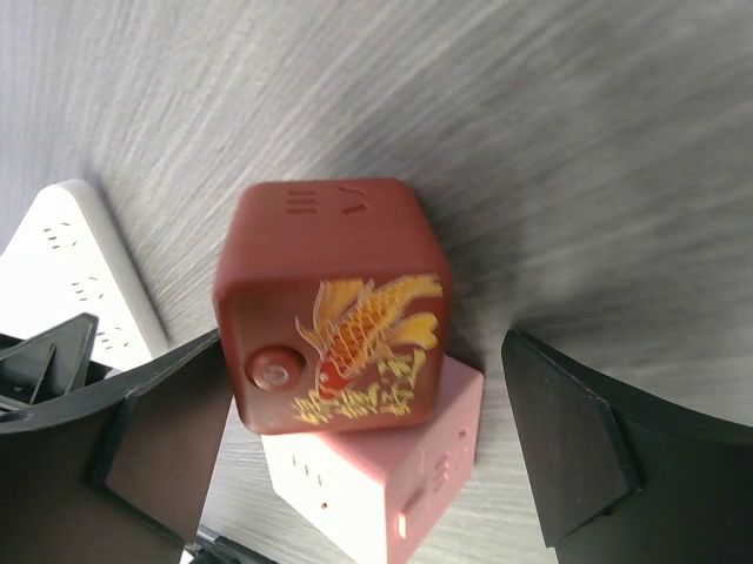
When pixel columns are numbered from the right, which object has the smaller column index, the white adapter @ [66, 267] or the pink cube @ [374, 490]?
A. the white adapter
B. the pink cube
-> B.
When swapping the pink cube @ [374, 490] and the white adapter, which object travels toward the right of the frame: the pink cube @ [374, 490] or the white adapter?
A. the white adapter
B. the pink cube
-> A.
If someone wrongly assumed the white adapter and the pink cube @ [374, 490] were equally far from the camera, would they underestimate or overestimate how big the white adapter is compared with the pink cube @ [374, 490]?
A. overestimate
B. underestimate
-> B.
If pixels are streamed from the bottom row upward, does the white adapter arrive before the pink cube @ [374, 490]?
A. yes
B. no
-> B.
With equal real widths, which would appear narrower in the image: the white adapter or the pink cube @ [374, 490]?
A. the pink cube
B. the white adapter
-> B.
